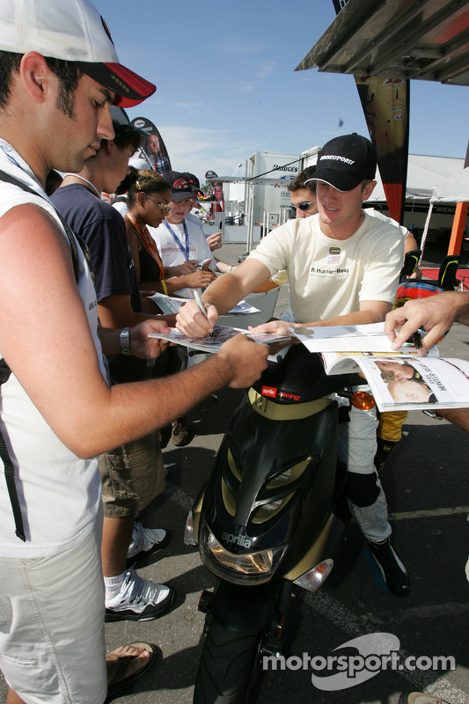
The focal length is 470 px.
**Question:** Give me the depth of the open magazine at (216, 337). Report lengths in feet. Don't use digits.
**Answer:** Four feet

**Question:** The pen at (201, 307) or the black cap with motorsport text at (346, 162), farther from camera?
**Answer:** The black cap with motorsport text

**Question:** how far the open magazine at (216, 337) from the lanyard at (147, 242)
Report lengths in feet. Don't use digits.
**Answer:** Four feet

